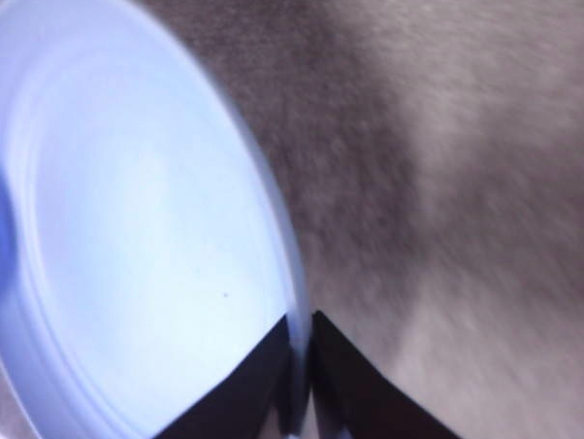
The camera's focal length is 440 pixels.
In camera coordinates, pixel (183, 381) has a depth of 16 centimetres.
As the crow flies, pixel (185, 213) to pixel (436, 38) is 9 centimetres.
The direct distance between pixel (183, 381) and pixel (359, 280) works out to 8 centimetres.
